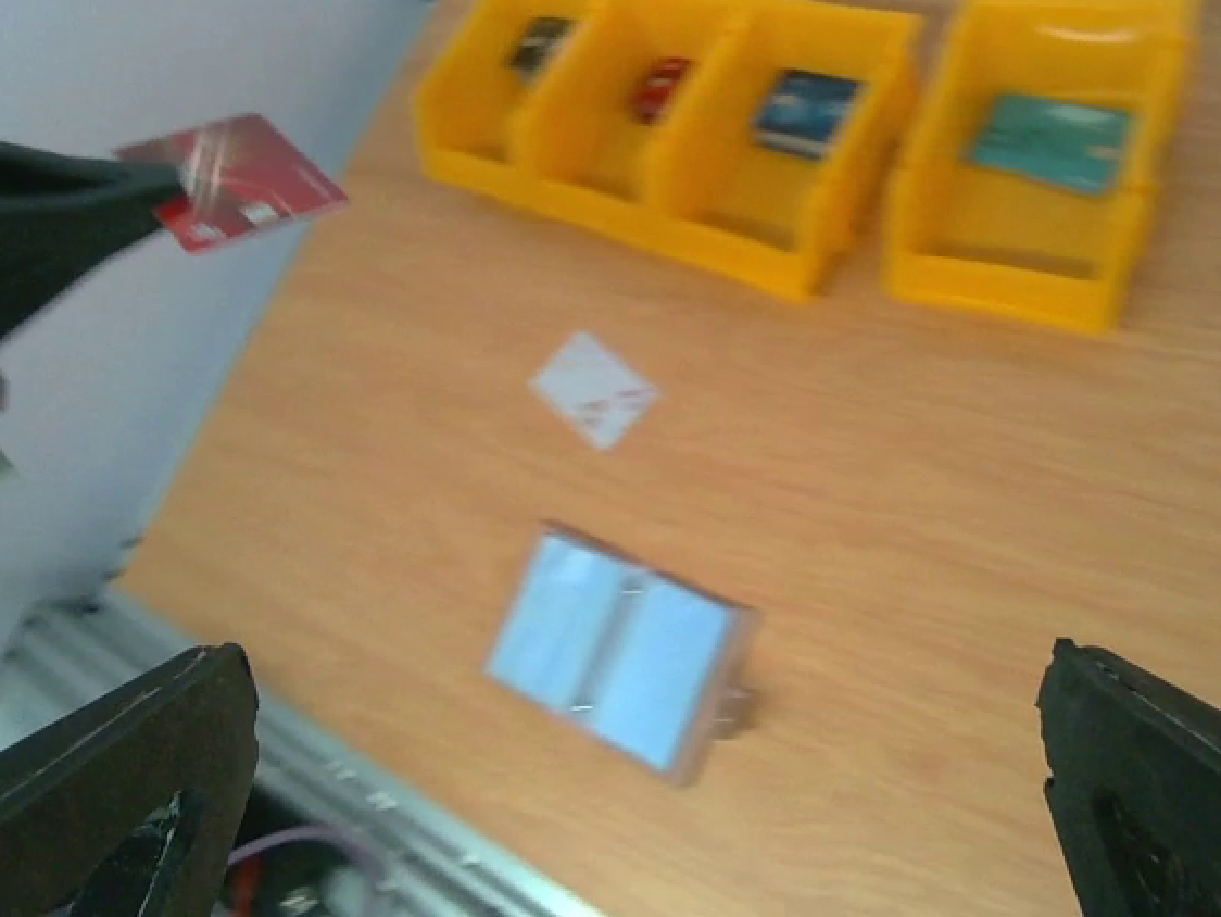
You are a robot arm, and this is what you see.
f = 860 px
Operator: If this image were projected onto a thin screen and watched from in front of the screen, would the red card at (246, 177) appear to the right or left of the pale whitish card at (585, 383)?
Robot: Left.
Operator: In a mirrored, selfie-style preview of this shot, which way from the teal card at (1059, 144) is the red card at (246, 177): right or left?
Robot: Right.
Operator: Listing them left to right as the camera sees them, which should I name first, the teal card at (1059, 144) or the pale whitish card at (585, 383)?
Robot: The pale whitish card.
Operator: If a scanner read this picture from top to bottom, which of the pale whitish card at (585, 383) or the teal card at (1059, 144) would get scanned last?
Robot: The pale whitish card.
